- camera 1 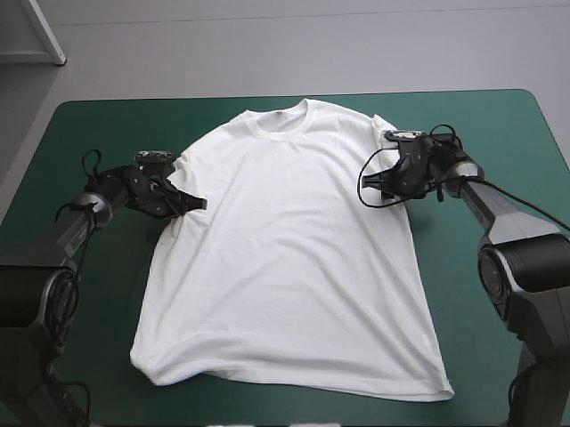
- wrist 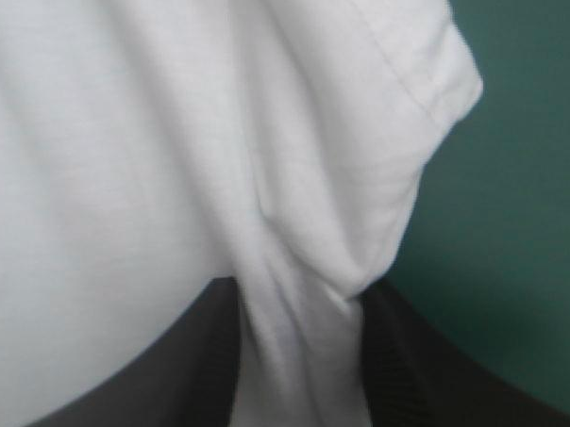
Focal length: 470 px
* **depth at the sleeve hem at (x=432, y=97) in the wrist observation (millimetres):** 113
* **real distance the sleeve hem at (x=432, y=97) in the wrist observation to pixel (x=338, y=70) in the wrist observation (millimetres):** 25
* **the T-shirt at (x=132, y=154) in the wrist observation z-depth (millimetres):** 128
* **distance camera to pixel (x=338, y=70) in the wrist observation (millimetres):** 108
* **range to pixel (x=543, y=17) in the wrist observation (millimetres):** 114
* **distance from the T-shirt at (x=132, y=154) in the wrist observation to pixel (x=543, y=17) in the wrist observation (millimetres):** 112
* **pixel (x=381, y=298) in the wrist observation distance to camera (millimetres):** 105
